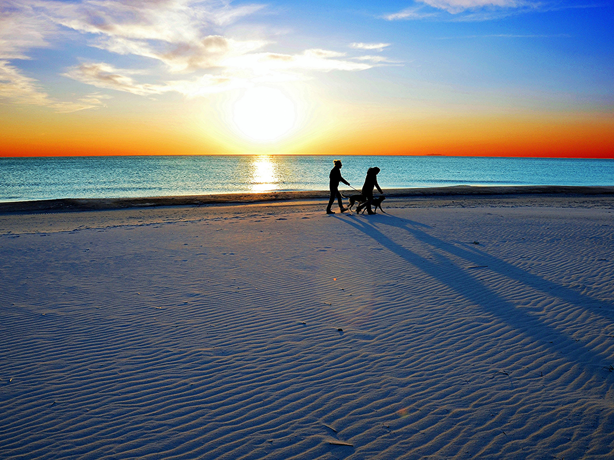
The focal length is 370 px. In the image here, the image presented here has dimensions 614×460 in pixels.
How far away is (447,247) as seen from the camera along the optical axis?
10167 millimetres

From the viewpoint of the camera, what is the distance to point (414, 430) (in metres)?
3.41

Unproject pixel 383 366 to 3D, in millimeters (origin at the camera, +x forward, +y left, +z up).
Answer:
(4457, -907, -1632)

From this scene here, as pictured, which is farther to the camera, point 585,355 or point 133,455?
point 585,355

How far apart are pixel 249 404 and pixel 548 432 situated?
281 centimetres

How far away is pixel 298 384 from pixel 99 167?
271ft

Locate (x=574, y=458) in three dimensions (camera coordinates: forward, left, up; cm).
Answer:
(307, -221, -189)

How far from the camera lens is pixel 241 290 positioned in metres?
7.11

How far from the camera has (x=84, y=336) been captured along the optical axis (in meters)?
5.31

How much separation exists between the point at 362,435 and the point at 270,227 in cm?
1040

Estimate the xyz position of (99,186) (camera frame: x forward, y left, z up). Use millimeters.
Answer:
(36404, 20009, 4230)

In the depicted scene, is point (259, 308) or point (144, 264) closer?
point (259, 308)

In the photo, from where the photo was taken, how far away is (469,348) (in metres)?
4.87

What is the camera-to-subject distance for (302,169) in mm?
71268

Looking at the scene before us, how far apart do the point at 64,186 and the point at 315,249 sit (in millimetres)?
34889

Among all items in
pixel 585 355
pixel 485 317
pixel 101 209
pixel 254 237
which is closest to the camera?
pixel 585 355

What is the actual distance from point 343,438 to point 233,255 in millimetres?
6785

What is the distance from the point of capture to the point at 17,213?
18.4 meters

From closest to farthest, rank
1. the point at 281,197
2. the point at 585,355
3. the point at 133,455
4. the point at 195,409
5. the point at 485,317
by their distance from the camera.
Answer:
the point at 133,455 → the point at 195,409 → the point at 585,355 → the point at 485,317 → the point at 281,197

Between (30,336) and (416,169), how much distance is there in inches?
2912

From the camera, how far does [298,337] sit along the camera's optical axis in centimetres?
526

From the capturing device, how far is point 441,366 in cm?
447

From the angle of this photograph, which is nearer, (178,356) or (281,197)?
(178,356)
